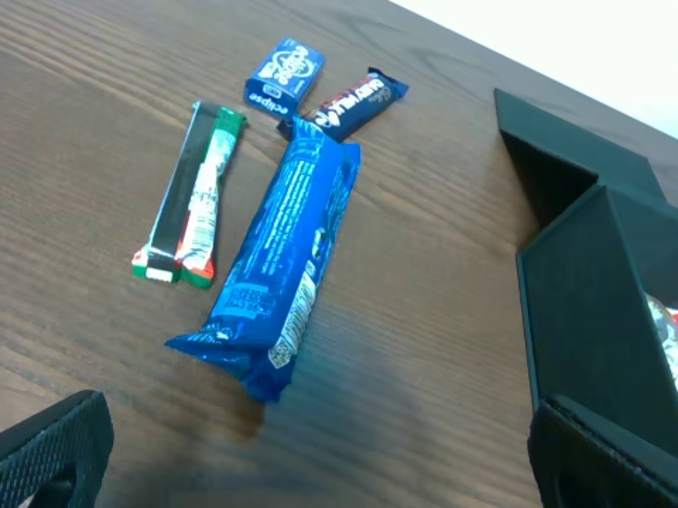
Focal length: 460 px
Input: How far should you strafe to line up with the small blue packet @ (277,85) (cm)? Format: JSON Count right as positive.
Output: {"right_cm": -2.8}
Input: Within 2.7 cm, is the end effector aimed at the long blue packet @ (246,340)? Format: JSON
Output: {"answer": false}
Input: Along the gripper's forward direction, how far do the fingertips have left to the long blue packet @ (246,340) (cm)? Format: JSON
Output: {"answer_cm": 8.1}
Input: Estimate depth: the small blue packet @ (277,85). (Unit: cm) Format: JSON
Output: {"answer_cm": 32.4}
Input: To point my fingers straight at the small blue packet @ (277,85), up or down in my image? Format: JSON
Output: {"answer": "up"}
